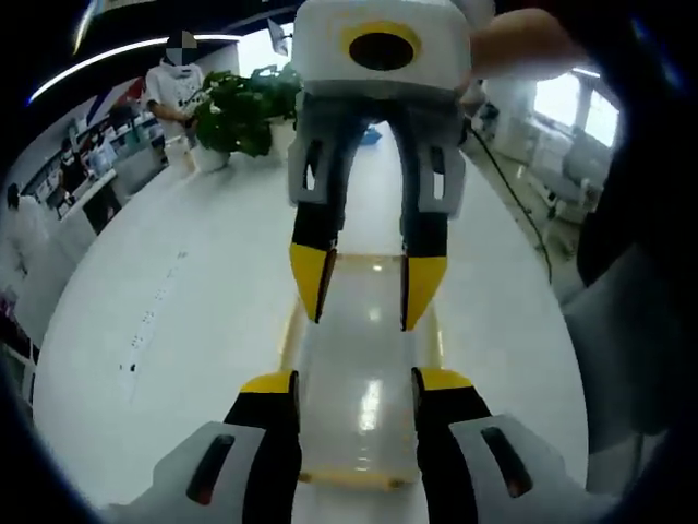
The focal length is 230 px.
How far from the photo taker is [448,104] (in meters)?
0.09

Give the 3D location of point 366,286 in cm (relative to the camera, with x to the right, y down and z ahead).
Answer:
(1.3, 2.9, 27.4)

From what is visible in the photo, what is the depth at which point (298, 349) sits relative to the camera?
21.9 centimetres

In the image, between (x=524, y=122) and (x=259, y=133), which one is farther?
(x=524, y=122)

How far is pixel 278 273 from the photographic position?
11.38 inches

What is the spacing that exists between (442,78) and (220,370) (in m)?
0.29

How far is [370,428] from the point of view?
6.49 inches

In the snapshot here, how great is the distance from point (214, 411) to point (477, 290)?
33.3cm

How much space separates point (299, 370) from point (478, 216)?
37.5 cm

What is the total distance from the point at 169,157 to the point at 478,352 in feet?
2.99

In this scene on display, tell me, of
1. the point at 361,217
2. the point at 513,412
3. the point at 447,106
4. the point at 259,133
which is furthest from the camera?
the point at 259,133

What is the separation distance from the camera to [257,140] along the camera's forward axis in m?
0.46

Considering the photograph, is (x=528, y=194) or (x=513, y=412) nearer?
(x=513, y=412)

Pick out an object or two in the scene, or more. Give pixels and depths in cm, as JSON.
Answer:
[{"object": "closed container", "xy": [365, 371], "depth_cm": 20.3}]

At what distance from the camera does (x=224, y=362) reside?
0.663 ft

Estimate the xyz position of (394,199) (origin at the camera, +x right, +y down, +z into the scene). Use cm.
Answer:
(6.9, -11.4, 40.6)

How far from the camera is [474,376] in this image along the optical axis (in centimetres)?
19.2

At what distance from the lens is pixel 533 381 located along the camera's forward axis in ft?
0.57
